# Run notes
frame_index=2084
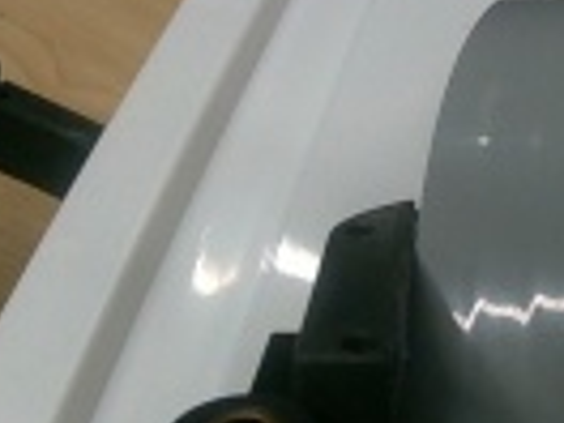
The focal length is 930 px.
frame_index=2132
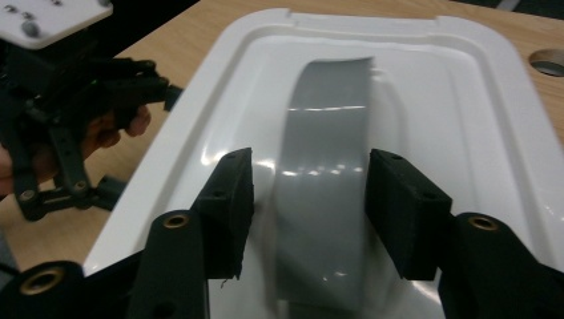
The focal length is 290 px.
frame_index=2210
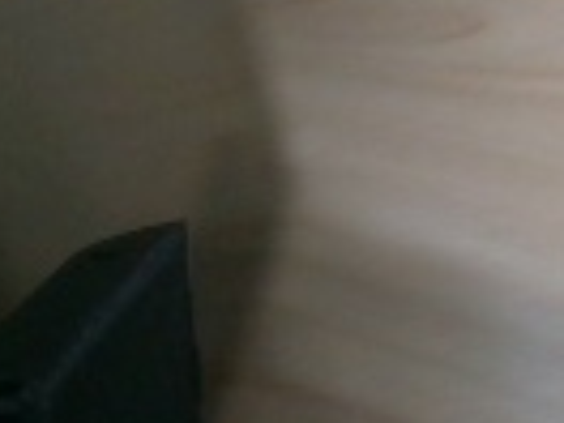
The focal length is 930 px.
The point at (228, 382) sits 6.5 inches from the camera.
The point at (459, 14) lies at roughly 8.3 inches from the camera.
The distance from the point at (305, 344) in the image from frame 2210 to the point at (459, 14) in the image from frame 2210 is 3.5 inches.
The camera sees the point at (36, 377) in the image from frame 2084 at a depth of 5.5 inches.
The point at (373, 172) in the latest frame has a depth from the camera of 7.3 inches.
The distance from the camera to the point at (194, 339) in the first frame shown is 6.1 inches.
